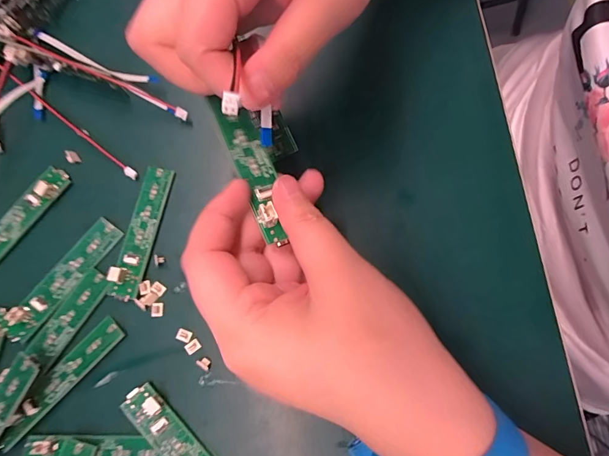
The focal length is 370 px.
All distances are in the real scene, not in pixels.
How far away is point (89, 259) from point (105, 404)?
3.35 inches

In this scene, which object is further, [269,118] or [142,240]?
[142,240]

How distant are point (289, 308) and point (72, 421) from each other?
0.17 metres

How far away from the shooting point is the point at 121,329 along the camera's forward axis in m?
0.22

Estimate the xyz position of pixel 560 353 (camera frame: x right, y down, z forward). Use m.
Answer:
(0.142, 0.070, 0.196)

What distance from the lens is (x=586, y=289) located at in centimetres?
21.7

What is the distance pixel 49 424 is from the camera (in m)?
0.21

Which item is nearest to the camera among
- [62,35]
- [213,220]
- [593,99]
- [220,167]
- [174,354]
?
[213,220]

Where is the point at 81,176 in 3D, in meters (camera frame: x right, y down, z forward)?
(-0.144, -0.033, 0.250)

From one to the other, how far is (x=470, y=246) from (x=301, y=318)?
0.476 feet

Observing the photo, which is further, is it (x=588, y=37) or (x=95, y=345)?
(x=95, y=345)

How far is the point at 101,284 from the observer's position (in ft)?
0.75

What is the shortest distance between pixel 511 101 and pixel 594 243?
16.9cm

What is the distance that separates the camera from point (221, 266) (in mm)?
136

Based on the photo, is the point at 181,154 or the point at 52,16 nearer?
the point at 181,154

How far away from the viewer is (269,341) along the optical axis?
0.415 feet

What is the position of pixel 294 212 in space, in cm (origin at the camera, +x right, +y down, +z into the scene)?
(-0.4, -0.6, 15.3)

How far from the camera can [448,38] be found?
263 millimetres

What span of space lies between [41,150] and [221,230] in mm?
187

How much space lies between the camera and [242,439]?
0.20m

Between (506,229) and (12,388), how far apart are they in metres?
0.30

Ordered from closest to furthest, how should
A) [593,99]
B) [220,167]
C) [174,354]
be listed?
[593,99] → [174,354] → [220,167]

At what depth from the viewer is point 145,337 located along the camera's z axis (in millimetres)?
224
